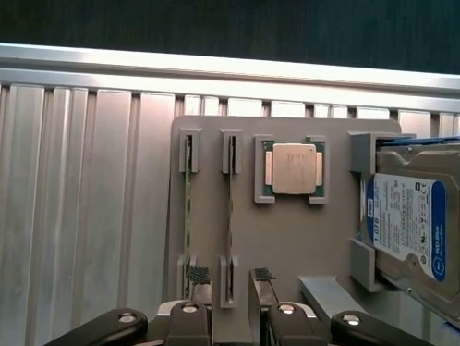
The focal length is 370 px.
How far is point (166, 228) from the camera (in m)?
0.329
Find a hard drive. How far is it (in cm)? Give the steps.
Position in the image: (432, 206)
Edges: (435, 143), (435, 312)
Size in the image = 312 - 143 = 169 px
Actual size ≈ 10.1 cm
Depth = focal length × actual size / size in the image = 370 × 10.1 / 169 = 22.1 cm
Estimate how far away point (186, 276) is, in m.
0.302
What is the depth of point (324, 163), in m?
0.314
